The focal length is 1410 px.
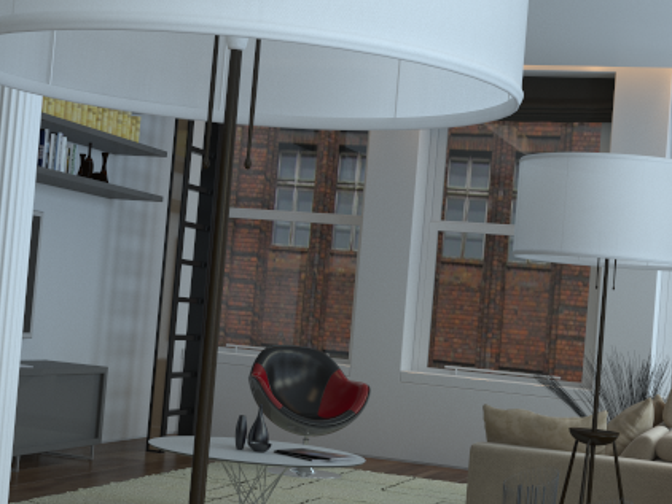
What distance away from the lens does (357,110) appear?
2037 mm

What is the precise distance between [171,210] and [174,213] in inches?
1.4

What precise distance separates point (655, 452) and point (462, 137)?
5.40m

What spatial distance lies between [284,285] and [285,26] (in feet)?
33.0

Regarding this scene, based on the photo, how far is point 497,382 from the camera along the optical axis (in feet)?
34.5

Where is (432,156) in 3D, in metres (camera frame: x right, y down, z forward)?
(0.75, -0.75, 11.11)

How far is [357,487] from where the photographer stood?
8.73 metres

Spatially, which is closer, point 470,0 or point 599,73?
point 470,0

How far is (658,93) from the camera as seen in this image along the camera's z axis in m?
10.3

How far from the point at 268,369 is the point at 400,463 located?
1703mm

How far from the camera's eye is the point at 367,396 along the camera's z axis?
926 cm

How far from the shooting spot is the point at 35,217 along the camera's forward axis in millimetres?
8812

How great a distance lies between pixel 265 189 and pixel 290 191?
8.8 inches

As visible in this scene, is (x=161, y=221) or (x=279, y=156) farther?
(x=279, y=156)

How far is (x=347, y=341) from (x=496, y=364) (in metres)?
1.19

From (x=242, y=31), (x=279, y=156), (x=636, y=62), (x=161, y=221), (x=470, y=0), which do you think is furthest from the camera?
(x=279, y=156)

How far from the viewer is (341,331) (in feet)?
36.9

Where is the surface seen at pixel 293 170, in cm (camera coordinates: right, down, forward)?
(-35, -66, 1150)

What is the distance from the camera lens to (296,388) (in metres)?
9.51

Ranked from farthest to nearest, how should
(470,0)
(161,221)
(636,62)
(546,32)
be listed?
(161,221)
(636,62)
(546,32)
(470,0)

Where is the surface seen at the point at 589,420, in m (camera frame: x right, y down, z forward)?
(1.05, 0.70, 5.96)

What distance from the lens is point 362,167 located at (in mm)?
11322

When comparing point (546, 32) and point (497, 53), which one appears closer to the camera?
point (497, 53)
